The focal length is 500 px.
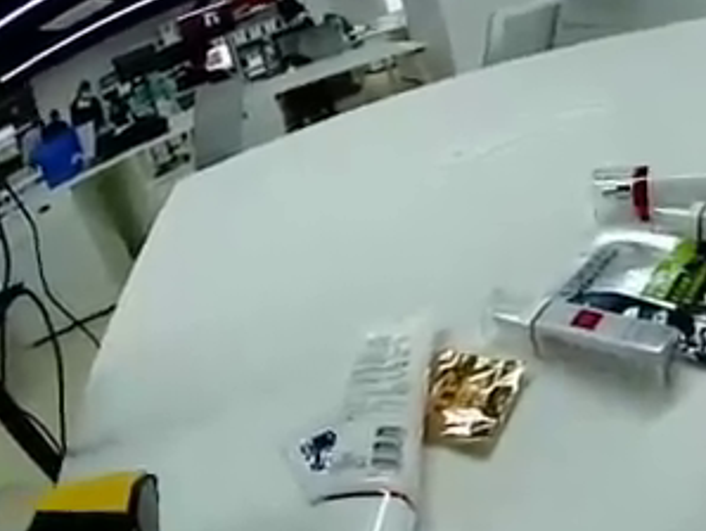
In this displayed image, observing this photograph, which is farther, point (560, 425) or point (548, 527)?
point (560, 425)

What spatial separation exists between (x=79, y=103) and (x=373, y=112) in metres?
5.497

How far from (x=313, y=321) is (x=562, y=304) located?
0.204m

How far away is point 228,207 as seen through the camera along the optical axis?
77.8 centimetres

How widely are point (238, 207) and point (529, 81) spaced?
61.0 centimetres

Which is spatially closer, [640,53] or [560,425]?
[560,425]

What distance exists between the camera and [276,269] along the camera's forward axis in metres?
0.519

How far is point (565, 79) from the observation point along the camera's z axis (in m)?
0.847

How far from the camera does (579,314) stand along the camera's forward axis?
25.7 centimetres

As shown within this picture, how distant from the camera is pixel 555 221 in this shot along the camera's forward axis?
408mm

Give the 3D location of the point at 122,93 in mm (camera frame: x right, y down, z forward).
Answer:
(-2818, -1927, 5228)

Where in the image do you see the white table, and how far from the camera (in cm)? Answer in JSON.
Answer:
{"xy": [472, 174], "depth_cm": 56.3}

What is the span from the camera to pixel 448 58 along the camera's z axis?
2761 mm

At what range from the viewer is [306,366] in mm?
356

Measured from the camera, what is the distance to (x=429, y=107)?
3.062ft

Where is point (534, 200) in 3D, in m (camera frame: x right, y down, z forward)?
(0.173, -0.063, 0.456)

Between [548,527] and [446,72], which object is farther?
[446,72]

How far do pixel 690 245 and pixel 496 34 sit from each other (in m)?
1.080
